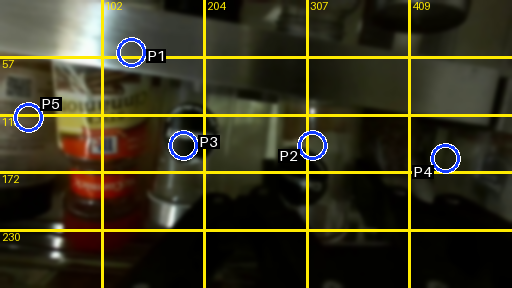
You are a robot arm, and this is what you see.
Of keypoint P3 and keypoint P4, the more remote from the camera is keypoint P4.
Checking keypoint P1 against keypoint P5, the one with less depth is keypoint P1.
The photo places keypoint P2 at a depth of 14.2 centimetres.
